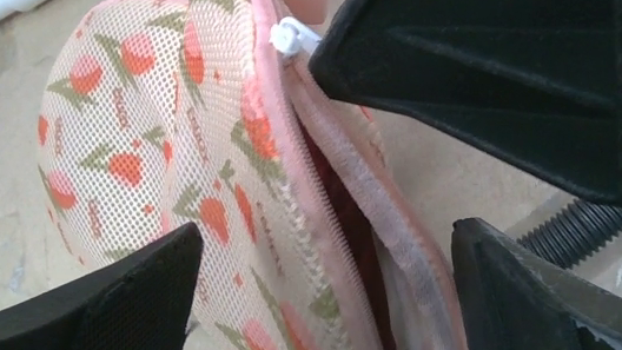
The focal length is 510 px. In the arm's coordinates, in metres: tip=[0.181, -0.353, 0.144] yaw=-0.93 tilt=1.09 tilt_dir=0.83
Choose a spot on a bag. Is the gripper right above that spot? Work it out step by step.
Bag: pixel (323, 239)
Spot straight below the gripper: (334, 230)
Gap right in the picture ≈ 0.010 m (measured in the arm's xy plane; from this camera angle, the point appears left of the landing spot)
Gap up in the picture ≈ -0.004 m
Picture right, in the arm's axes = (cos(yaw), sin(yaw)) = (cos(-0.93), sin(-0.93)) = (0.598, -0.802)
Picture up, in the arm's axes = (-sin(yaw), cos(yaw)) = (0.802, 0.598)
Move = gap right · picture right + gap up · picture up = 0.010 · (0.598, -0.802) + (-0.004) · (0.802, 0.598) = (0.003, -0.010) m
Target = tip + move = (0.181, -0.353) + (0.003, -0.010) = (0.184, -0.363) m
Length of the move = √(0.003² + (-0.010)²) = 0.010 m
Lined up (within 0.02 m)? 0.010 < 0.02, so yes
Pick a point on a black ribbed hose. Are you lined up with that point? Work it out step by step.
Black ribbed hose: pixel (567, 239)
Spot straight below the gripper: (334, 230)
Gap right in the picture ≈ 0.068 m
Gap up in the picture ≈ 0.001 m
Picture right, in the arm's axes = (cos(yaw), sin(yaw)) = (cos(-0.93), sin(-0.93)) = (0.598, -0.802)
Picture up, in the arm's axes = (-sin(yaw), cos(yaw)) = (0.802, 0.598)
Move = gap right · picture right + gap up · picture up = 0.068 · (0.598, -0.802) + 0.001 · (0.802, 0.598) = (0.041, -0.054) m
Target = tip + move = (0.181, -0.353) + (0.041, -0.054) = (0.222, -0.407) m
Length of the move = √(0.041² + (-0.054)²) = 0.068 m
Lined up (within 0.02 m)? 0.068 ≥ 0.02, so no
